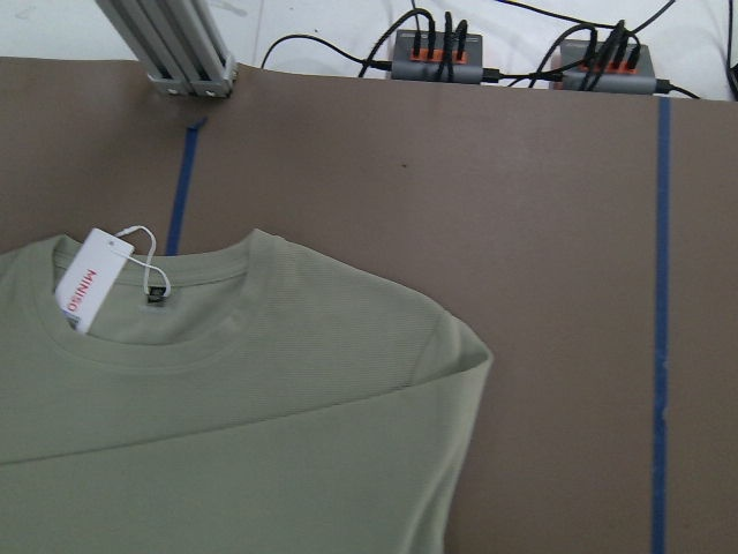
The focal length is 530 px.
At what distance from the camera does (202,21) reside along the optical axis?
0.383m

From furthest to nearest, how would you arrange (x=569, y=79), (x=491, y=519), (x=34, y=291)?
(x=569, y=79), (x=34, y=291), (x=491, y=519)

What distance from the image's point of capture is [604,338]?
16.45 inches

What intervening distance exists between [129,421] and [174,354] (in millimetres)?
61

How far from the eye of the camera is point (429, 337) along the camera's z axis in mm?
420

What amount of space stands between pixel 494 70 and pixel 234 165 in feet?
0.937

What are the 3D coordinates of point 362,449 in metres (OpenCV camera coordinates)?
(-0.006, 0.133, 0.406)

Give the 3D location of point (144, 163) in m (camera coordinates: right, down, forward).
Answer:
(-0.194, -0.096, 0.458)

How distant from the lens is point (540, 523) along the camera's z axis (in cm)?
39.3

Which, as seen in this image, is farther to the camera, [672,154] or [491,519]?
[672,154]

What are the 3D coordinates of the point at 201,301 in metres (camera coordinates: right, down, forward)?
(-0.137, 0.021, 0.432)

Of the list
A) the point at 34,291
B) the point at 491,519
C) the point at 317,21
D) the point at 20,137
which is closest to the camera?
the point at 491,519

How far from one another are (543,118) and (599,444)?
10.57 inches

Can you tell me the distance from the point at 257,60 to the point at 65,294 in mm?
325

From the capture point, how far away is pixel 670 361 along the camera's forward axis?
41.3cm

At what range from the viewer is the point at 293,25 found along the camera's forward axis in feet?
1.967

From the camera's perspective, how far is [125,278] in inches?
17.19

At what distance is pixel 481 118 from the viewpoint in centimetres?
45.7

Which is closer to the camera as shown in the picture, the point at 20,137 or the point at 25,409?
the point at 25,409

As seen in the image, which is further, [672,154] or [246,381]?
[672,154]

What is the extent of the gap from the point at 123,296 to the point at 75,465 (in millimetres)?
134

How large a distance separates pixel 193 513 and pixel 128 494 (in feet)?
0.170

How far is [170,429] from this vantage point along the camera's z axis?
41.3cm
